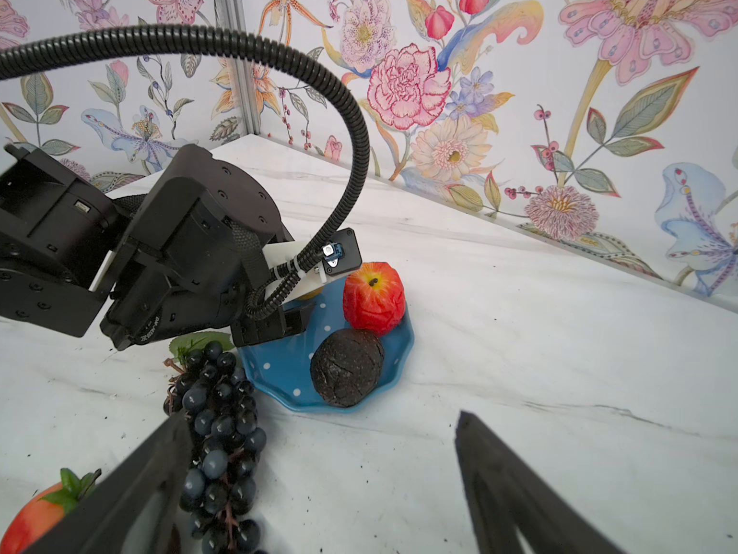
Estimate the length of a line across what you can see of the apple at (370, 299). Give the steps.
True size ≈ 6.3 cm
Edge pixels: (343, 299), (404, 299)
Size in the image = 404 - 343 = 61 px
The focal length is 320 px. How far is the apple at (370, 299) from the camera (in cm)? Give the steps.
Depth = focal length * true size / size in the image = 320 * 6.3 / 61 = 33.0 cm
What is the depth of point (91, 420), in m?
0.314
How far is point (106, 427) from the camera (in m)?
0.310
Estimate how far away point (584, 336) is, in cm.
36.4
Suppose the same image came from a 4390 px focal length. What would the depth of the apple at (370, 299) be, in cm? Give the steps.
Depth = focal length * true size / size in the image = 4390 * 6.3 / 61 = 453.4 cm
